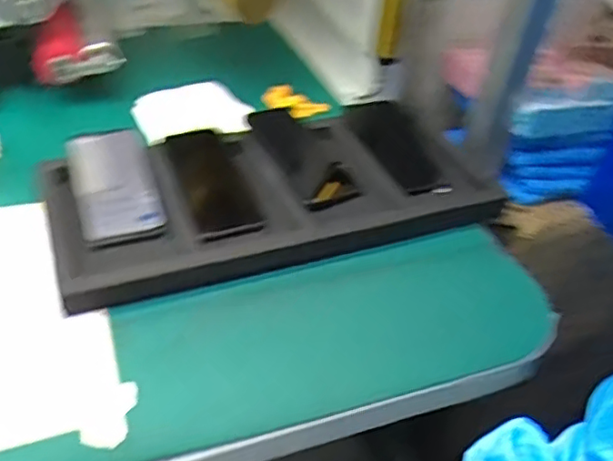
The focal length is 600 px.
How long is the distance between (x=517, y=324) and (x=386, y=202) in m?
0.189

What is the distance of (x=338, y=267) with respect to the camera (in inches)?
24.25

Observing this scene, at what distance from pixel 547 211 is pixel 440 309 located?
0.214m

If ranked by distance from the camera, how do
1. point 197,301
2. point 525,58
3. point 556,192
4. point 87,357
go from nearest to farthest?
point 87,357 → point 197,301 → point 525,58 → point 556,192

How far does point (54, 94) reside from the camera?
2.713ft

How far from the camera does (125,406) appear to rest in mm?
479

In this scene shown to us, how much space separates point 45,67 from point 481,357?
0.637 meters

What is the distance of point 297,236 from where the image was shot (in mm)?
601

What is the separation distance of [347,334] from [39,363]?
0.294m

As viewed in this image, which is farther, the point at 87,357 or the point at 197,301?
the point at 197,301

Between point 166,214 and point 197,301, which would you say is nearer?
point 197,301

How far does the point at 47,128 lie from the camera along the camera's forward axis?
0.806m

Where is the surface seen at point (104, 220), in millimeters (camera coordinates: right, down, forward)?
(-207, -10, 618)

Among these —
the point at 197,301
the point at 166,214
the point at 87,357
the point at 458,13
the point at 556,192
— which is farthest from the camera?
the point at 458,13

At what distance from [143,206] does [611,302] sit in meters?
0.508

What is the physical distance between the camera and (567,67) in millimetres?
987

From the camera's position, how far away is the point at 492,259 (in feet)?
2.028

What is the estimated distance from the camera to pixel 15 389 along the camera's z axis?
493 mm

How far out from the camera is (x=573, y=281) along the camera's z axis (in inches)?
26.22

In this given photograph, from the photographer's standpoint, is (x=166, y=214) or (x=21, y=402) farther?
(x=166, y=214)

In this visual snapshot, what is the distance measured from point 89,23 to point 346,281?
586mm

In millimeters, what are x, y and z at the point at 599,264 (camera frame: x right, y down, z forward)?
(317, 37, 652)

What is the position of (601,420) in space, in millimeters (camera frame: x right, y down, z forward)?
(174, 112, 355)
